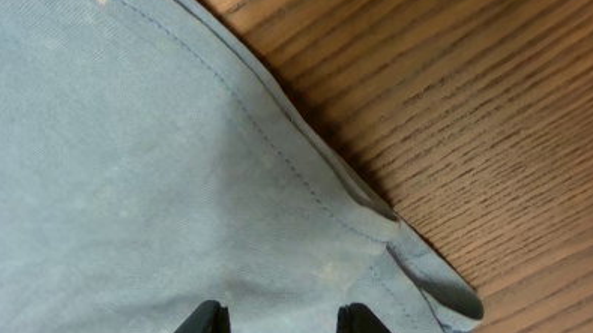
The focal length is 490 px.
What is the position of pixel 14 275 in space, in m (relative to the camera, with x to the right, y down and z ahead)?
(-0.116, 0.045, 0.197)

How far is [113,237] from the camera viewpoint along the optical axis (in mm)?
185

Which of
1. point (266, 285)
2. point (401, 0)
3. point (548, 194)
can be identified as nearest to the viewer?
point (401, 0)

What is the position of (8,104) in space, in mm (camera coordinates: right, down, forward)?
(-97, -21, 159)

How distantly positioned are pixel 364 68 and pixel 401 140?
28mm

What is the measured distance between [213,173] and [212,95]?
0.097ft

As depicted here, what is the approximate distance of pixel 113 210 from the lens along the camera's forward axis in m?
0.179

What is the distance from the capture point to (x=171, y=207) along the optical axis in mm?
178

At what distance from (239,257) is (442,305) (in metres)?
0.080

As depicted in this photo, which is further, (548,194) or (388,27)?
(548,194)

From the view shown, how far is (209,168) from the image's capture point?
16.9 cm

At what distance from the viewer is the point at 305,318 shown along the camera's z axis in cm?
20.2

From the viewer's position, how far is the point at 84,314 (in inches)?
8.14

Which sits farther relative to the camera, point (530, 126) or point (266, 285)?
point (266, 285)

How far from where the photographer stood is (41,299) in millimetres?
203

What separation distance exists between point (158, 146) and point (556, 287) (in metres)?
0.158

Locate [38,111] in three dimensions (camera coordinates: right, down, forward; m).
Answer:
(-0.087, -0.018, 0.160)

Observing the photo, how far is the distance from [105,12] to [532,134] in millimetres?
139

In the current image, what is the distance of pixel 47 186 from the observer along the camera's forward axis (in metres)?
0.175

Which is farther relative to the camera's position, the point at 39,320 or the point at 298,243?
the point at 39,320

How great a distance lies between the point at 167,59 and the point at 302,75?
0.138ft

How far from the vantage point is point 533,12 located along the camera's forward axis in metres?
0.140

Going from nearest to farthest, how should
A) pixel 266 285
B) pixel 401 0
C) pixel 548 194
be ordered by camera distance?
1. pixel 401 0
2. pixel 548 194
3. pixel 266 285
